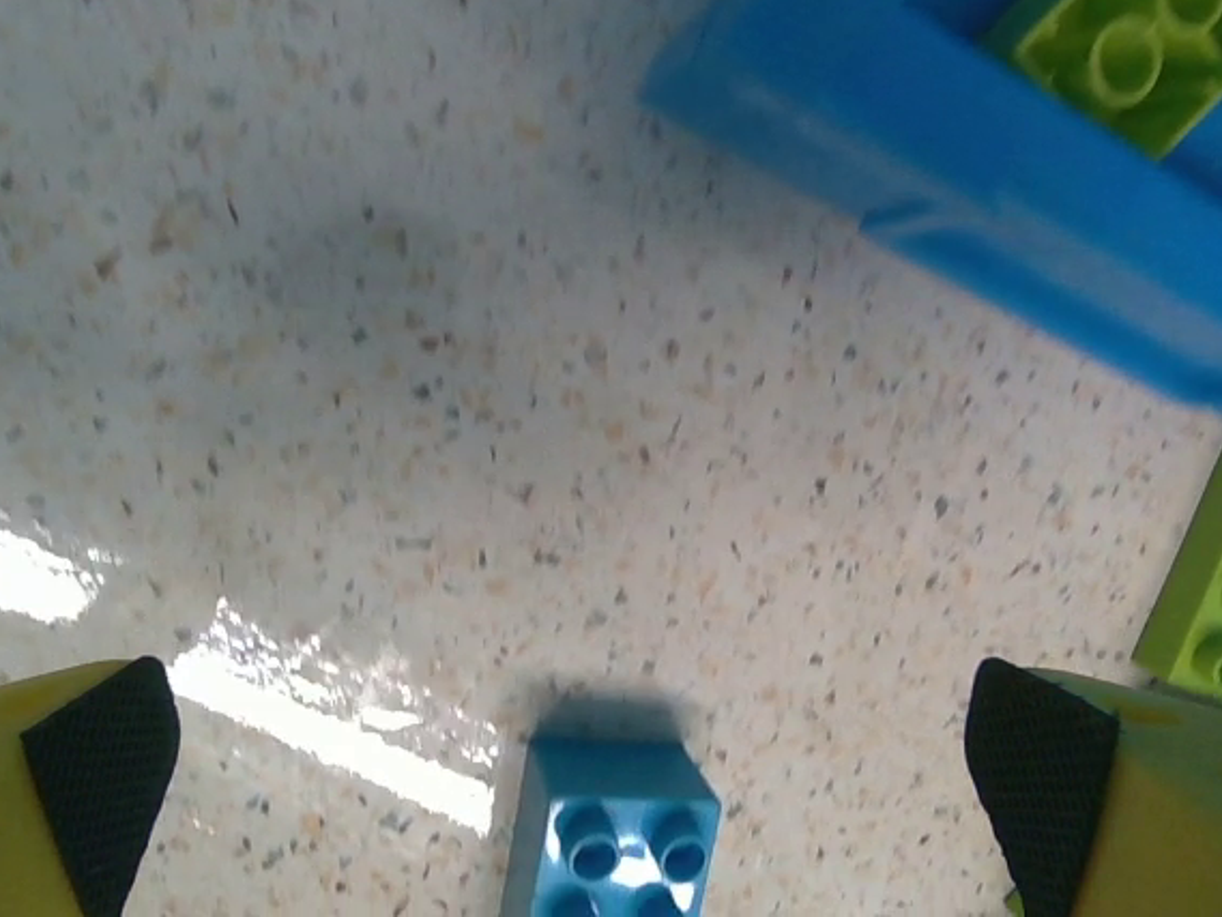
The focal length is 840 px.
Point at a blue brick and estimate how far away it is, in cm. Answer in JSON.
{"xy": [615, 825], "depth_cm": 14.2}
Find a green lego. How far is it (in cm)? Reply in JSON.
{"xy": [1130, 26], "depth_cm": 13.3}
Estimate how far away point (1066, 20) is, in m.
0.135
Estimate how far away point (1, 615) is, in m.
0.133
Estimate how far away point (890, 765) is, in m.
0.175
